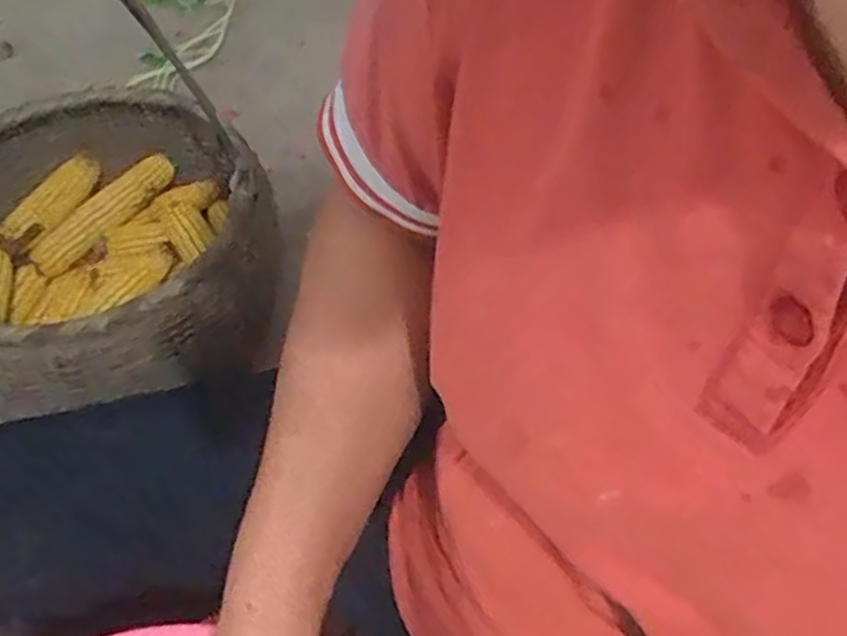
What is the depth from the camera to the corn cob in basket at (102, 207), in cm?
100.7
